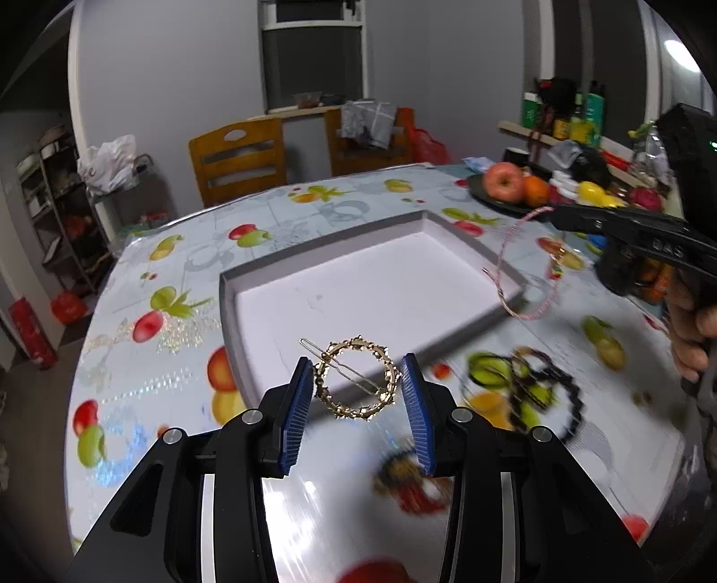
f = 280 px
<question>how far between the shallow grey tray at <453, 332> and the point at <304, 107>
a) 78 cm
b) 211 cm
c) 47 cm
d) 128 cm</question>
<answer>d) 128 cm</answer>
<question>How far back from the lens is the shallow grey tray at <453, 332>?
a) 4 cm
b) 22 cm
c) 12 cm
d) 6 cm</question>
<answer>b) 22 cm</answer>
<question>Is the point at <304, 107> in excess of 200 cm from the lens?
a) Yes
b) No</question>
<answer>b) No</answer>
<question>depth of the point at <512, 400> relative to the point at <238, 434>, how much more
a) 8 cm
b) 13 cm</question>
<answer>b) 13 cm</answer>
